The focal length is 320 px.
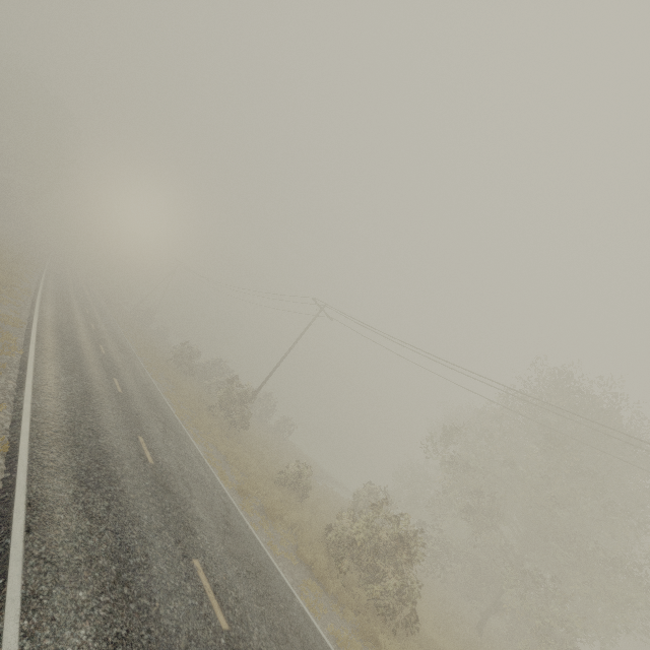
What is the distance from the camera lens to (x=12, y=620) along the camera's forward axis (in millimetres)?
4312

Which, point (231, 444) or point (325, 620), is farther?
point (231, 444)

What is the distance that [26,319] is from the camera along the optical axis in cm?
1642

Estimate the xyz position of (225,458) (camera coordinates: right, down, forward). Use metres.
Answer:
(-5.33, 7.19, 17.50)

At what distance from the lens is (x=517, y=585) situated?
15.7m

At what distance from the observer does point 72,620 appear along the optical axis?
4754 millimetres

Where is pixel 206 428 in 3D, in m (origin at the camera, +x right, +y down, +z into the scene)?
(-7.21, 6.28, 19.81)

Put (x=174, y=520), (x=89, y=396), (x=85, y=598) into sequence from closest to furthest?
1. (x=85, y=598)
2. (x=174, y=520)
3. (x=89, y=396)

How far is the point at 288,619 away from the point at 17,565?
6.11 m

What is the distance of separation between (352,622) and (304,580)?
1938mm

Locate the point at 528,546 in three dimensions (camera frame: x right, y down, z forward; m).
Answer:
(12.20, 13.29, 19.47)

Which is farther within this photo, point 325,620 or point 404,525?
point 404,525

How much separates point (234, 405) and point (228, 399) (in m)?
1.87

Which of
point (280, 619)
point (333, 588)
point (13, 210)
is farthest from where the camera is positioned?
point (13, 210)

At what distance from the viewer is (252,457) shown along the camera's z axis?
20859 mm

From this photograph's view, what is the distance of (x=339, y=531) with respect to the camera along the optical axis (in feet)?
47.0

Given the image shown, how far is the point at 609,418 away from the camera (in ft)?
56.9

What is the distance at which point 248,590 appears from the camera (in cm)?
796

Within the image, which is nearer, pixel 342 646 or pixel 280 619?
pixel 280 619

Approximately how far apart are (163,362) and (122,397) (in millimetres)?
18431
